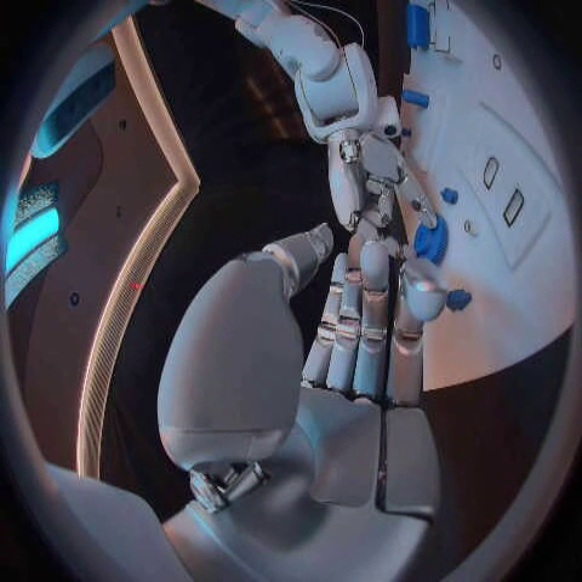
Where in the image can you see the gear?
(431,237)

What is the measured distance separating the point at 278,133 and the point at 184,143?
3.589 feet

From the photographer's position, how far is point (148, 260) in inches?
47.41

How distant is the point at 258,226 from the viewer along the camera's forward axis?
1.086 meters

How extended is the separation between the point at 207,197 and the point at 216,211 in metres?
0.335

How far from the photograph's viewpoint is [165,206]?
1.286m

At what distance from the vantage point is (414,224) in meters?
0.264

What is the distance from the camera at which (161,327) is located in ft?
3.371

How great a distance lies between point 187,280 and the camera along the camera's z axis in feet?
3.647

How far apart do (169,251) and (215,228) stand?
1.974 feet

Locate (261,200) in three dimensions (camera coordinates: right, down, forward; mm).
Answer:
(-262, -556, 1181)

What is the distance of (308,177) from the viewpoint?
112.1 centimetres

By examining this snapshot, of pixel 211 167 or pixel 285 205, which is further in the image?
pixel 211 167

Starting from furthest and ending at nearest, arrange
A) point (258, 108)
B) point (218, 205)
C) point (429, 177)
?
point (218, 205)
point (258, 108)
point (429, 177)

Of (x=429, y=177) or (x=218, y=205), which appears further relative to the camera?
(x=218, y=205)

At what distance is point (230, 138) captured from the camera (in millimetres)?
1240

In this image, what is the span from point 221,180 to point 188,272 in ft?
3.036

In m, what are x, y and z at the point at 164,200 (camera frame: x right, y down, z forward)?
(-1.345, -0.740, 1.271)
